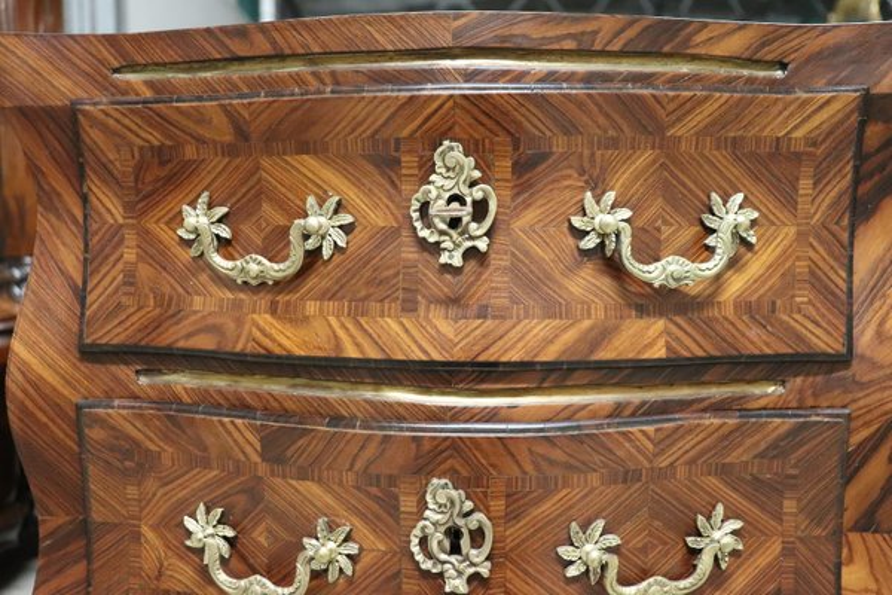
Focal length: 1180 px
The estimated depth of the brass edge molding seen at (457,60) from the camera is 87 centimeters.
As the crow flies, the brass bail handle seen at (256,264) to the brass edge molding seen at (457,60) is 21 centimeters.
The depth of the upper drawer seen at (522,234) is 88 centimeters.
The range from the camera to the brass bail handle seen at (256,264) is 89 centimeters.
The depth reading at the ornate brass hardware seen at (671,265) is 86 centimeters.
